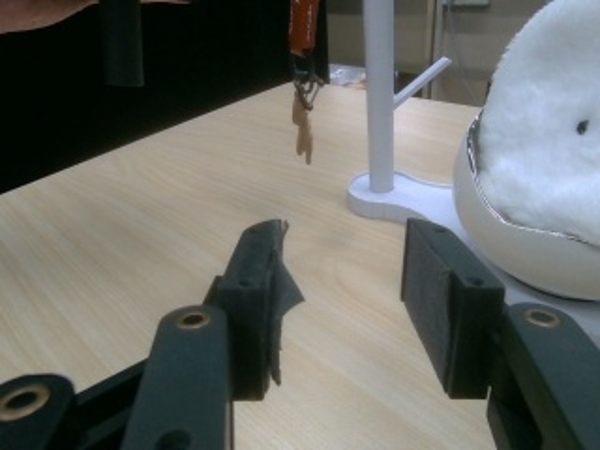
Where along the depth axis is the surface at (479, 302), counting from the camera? around 72 millimetres
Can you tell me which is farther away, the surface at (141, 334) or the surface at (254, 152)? the surface at (254, 152)
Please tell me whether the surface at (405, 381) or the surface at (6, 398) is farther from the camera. the surface at (405, 381)
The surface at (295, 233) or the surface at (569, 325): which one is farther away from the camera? the surface at (295, 233)
